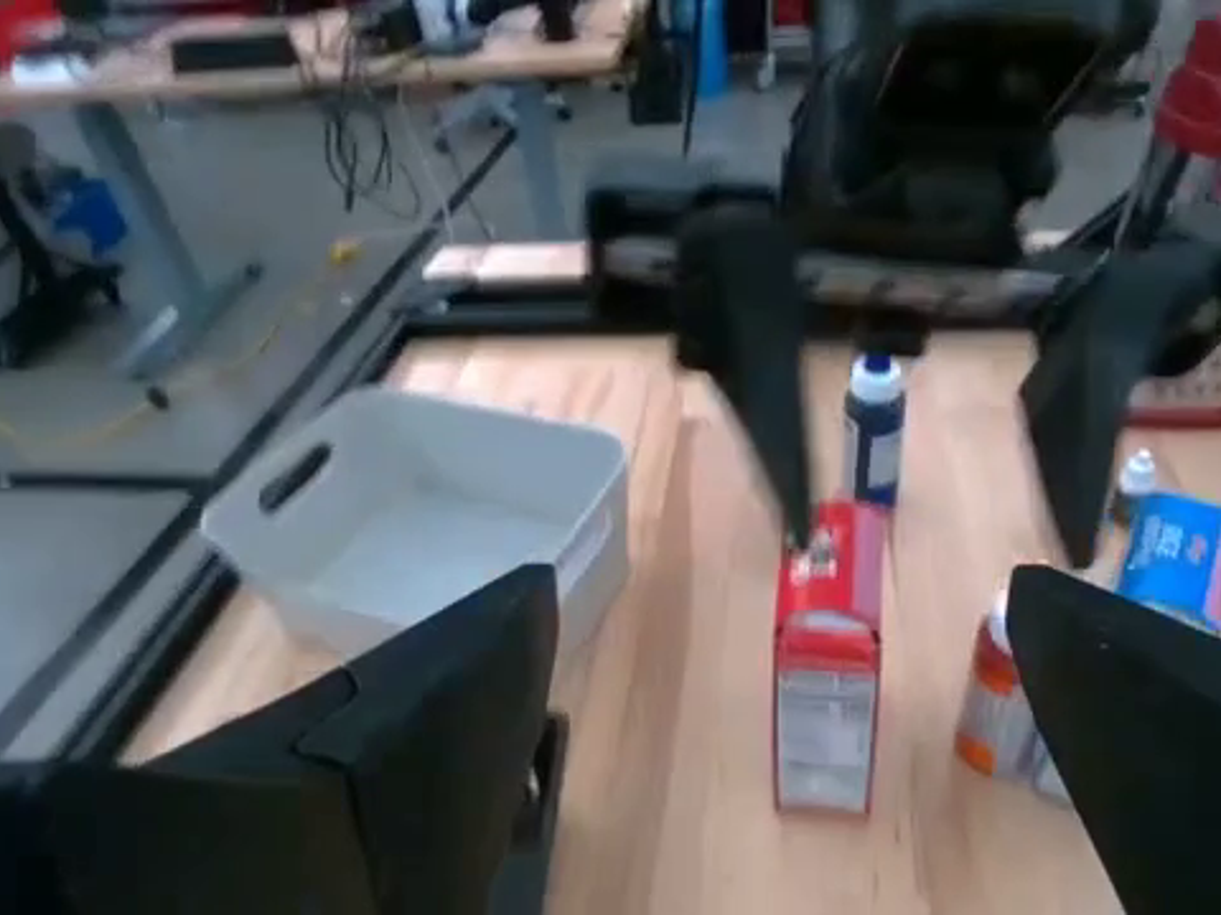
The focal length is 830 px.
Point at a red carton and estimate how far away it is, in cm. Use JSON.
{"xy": [827, 593], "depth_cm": 29.1}
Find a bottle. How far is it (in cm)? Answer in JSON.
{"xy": [873, 405], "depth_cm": 45.7}
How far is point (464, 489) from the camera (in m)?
0.528
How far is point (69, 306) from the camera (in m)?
2.601
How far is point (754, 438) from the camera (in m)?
0.199
